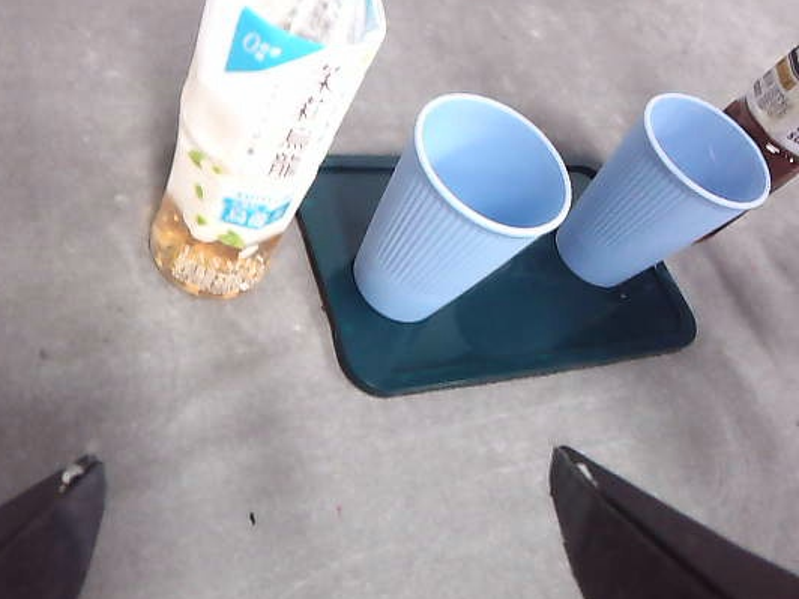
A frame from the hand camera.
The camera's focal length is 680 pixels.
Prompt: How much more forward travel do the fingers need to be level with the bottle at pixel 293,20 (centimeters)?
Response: 15.1 centimeters

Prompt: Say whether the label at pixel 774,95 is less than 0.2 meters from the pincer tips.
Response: No

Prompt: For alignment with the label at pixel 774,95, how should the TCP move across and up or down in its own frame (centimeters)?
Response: 27.6 centimeters to the right, 4.6 centimeters up

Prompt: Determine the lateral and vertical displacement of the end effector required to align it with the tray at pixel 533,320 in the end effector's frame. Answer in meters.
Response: 0.126 meters to the right, 0.085 meters down

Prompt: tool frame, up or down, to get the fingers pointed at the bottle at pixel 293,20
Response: Up

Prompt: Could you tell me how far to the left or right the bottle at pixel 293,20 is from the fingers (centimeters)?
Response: 1.4 centimeters to the left

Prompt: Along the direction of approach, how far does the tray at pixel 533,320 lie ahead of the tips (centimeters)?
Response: 28.9 centimeters

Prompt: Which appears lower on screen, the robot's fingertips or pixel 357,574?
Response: Pixel 357,574

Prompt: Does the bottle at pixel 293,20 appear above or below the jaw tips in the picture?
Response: Above

